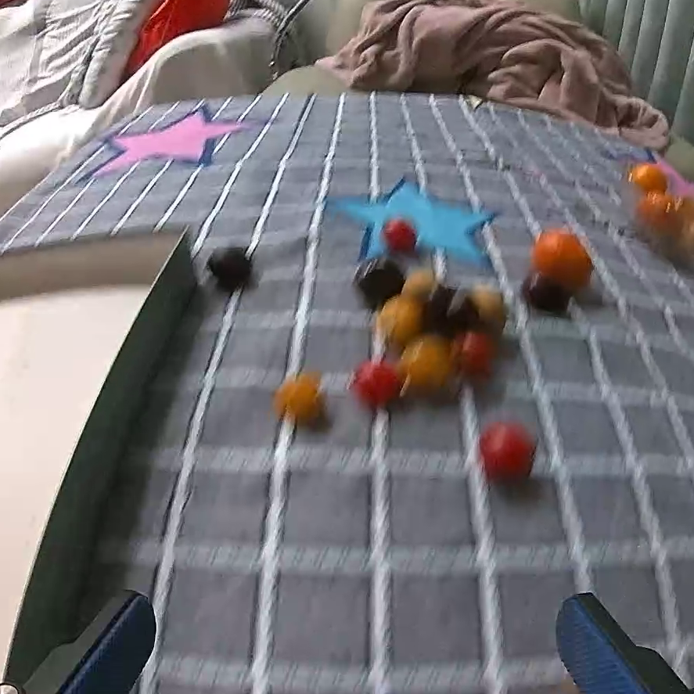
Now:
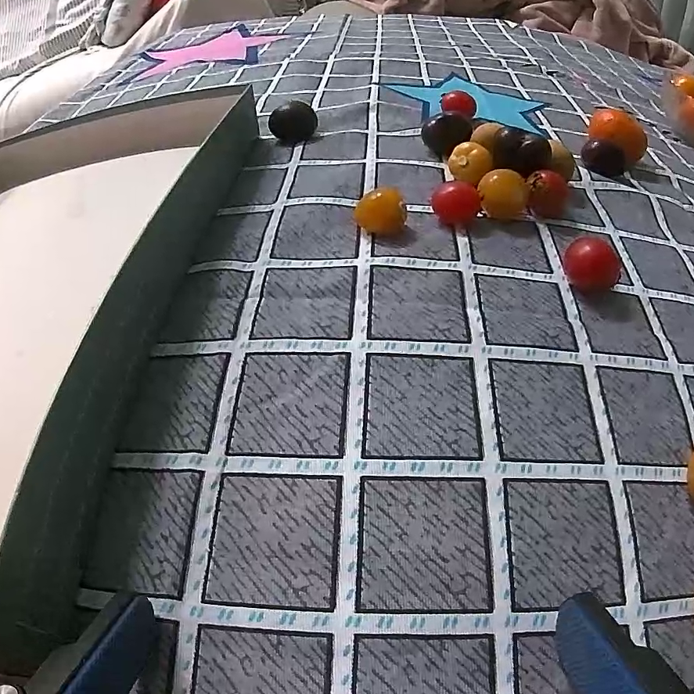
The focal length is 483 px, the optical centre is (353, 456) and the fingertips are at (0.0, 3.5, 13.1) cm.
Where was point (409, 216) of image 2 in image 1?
[329, 400]
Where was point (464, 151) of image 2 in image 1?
[392, 313]
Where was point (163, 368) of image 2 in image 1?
[105, 566]
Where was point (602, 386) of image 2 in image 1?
[497, 590]
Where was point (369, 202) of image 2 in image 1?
[289, 392]
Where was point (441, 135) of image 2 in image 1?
[372, 289]
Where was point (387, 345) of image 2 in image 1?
[296, 554]
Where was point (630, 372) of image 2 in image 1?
[528, 576]
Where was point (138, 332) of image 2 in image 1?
[81, 534]
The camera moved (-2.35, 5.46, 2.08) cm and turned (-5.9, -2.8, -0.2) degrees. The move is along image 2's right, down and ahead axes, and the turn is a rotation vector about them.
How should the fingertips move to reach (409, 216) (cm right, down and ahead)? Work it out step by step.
Match in image 1: (329, 400)
Lens distortion: too large to triangulate
Estimated depth ≈ 18.8 cm
Right of the camera ≈ 2.4 cm
Down from the camera ≈ -10.3 cm
Offset = (right, down, depth) − fingertips = (2.4, -10.3, 18.8) − (0.0, 3.5, 13.1) = (2.4, -13.8, 5.7) cm
Between the fingers? no
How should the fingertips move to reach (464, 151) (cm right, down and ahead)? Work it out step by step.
Match in image 1: (392, 313)
Lens distortion: too large to triangulate
Estimated depth ≈ 19.1 cm
Right of the camera ≈ 5.2 cm
Down from the camera ≈ -14.4 cm
Offset = (right, down, depth) − fingertips = (5.2, -14.4, 19.1) − (0.0, 3.5, 13.1) = (5.2, -17.9, 6.0) cm
Between the fingers? no
